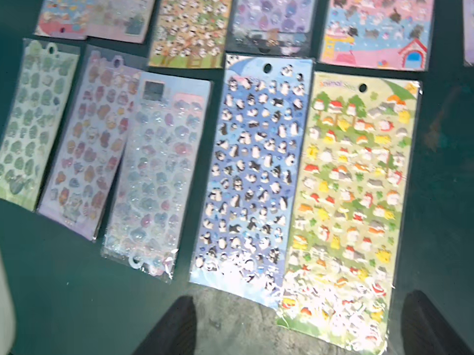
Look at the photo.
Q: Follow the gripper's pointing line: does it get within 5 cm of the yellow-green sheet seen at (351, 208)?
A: no
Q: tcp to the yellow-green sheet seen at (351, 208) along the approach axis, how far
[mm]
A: 176 mm
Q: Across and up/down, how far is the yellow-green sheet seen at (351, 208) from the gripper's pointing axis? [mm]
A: right: 52 mm / down: 101 mm
